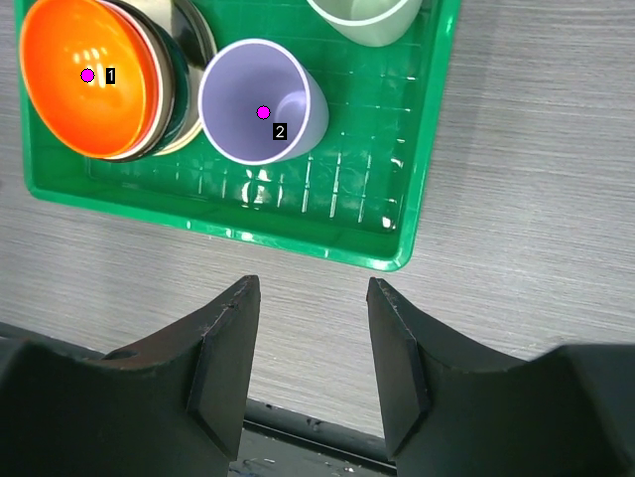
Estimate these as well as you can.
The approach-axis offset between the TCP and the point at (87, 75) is 0.204 m.
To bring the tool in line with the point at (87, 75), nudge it left.
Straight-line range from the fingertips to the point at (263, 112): 0.227 m.
